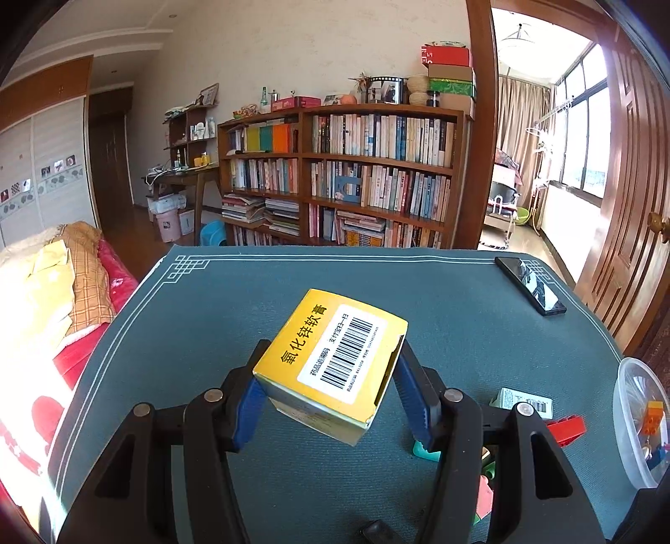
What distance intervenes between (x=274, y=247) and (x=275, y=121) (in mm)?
1315

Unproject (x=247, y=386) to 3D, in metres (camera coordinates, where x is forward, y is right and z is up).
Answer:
(0.081, -0.029, -0.037)

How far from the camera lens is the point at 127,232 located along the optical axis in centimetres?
257.5

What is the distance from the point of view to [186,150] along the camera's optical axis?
185.3 cm

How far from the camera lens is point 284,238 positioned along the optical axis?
63.64 inches

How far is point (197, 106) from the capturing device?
1.622 metres

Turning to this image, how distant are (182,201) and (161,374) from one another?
2717 mm

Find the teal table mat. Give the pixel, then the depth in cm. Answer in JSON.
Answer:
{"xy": [209, 318], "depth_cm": 28.1}

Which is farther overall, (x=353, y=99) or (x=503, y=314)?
(x=353, y=99)

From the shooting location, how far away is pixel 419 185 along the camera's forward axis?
106.3cm

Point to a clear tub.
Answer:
(637, 418)

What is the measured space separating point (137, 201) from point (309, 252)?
15.873ft

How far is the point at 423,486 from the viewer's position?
5.29 inches

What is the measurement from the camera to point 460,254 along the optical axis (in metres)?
0.441

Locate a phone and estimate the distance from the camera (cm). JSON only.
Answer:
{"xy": [530, 285], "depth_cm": 34.4}

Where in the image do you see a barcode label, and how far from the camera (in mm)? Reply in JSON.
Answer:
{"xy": [343, 353], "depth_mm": 85}

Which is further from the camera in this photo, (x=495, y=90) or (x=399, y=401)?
(x=495, y=90)

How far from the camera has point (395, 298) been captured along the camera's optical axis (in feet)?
1.071

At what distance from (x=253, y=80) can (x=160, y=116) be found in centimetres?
192.0

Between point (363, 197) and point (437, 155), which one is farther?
point (363, 197)

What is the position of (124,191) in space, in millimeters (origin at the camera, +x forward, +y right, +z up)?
(3258, -3642, 1566)
